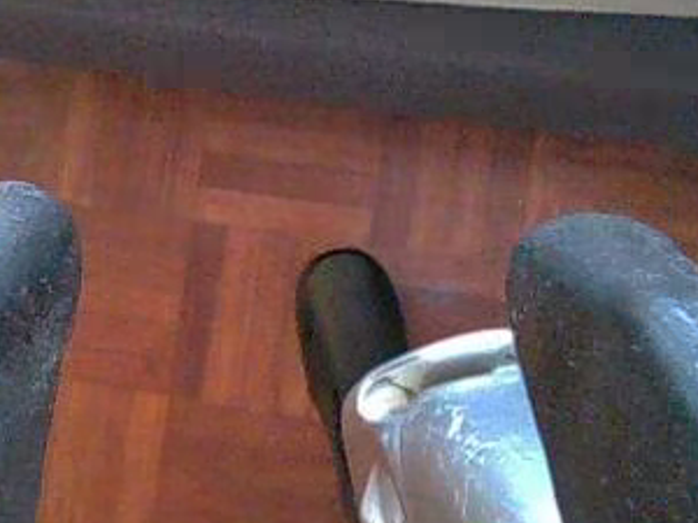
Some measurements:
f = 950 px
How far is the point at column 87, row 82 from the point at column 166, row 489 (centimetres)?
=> 30.7 centimetres
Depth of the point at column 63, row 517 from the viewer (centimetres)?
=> 69.0 centimetres
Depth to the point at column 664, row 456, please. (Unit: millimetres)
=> 73 millimetres
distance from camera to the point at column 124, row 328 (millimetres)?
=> 681 millimetres
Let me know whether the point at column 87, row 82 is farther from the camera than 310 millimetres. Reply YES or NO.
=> YES
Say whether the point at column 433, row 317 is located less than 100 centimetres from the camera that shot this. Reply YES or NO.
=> YES
